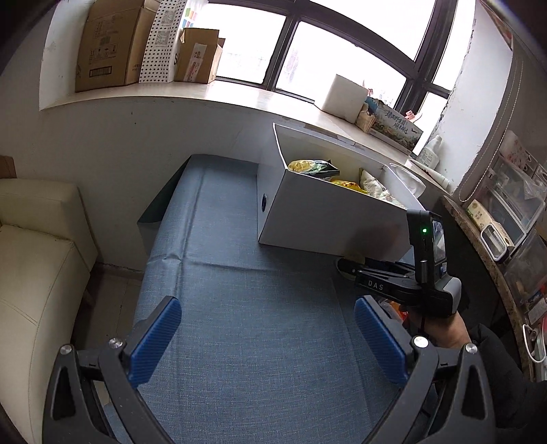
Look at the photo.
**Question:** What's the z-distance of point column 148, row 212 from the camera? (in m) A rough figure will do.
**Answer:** 0.52 m.

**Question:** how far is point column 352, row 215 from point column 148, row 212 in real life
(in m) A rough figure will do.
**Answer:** 0.52 m.

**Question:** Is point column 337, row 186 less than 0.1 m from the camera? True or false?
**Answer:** False.

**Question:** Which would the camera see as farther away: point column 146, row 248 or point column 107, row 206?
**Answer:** Point column 146, row 248.

